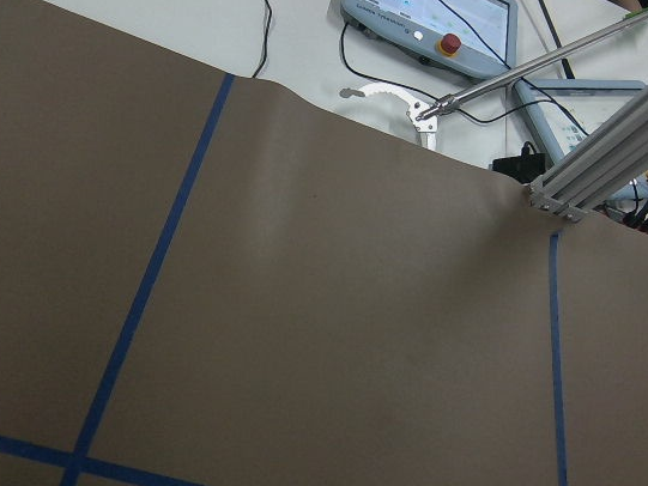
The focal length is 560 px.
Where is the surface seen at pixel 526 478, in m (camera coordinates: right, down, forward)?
(0.177, 0.206, 0.487)

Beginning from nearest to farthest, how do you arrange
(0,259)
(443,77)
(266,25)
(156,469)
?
1. (156,469)
2. (0,259)
3. (266,25)
4. (443,77)

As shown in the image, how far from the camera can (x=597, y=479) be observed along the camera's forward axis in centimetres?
50.9

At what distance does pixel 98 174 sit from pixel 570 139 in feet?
2.243

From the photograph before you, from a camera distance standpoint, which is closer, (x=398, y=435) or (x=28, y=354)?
(x=28, y=354)

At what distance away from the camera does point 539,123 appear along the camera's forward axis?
84.1 cm

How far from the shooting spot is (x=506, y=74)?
2.771 ft

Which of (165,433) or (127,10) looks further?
(127,10)

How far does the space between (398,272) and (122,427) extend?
0.280 m

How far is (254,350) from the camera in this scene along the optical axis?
464 millimetres

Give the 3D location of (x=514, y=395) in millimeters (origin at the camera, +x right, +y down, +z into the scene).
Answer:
(179, 143, 522)

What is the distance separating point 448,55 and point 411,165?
1.045 feet

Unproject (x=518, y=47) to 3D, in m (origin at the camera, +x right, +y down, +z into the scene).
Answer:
(0.339, -0.343, 0.970)

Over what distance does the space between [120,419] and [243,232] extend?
18.8cm

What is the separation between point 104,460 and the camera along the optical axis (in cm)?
39.3

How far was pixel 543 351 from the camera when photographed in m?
0.556

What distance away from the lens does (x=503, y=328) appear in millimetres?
554

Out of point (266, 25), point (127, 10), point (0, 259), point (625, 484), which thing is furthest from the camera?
point (266, 25)

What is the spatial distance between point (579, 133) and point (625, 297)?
1.094 ft

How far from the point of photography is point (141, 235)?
478 mm

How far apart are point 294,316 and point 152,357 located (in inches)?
4.81

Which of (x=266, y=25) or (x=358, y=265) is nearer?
(x=358, y=265)

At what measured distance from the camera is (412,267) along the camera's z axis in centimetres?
55.2
